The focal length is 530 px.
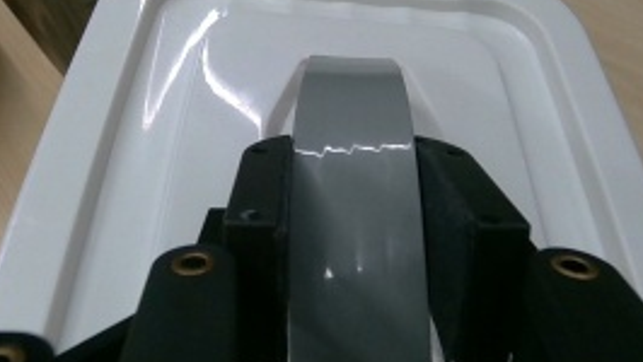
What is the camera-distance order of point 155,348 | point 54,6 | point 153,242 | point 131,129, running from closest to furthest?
point 155,348 → point 153,242 → point 131,129 → point 54,6

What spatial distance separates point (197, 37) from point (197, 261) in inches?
5.16

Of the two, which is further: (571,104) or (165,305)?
(571,104)

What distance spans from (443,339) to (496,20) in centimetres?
15.3

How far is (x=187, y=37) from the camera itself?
182mm

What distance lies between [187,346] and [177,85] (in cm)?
13.2

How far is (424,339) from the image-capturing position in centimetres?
8.4

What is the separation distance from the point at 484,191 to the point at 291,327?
0.037m

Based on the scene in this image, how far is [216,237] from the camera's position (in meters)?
0.081

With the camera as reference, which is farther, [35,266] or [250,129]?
[250,129]

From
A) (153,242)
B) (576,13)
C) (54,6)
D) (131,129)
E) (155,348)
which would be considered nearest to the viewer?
(155,348)

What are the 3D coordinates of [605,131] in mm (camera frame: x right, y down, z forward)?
(91, -16, 172)

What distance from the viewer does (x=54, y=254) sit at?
0.384ft

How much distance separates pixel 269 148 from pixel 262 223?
0.027 meters

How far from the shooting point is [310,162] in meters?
0.094

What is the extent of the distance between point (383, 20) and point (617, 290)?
14.8 centimetres

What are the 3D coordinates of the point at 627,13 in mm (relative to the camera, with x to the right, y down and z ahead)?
(179, -98, 306)

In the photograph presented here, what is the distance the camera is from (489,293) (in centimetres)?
7.6

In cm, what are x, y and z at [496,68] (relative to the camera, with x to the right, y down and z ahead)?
(6.3, -4.1, 18.9)

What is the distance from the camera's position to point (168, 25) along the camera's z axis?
0.184 metres

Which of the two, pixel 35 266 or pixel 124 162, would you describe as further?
pixel 124 162

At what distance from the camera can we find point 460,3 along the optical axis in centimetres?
19.8

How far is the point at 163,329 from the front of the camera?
0.188 ft
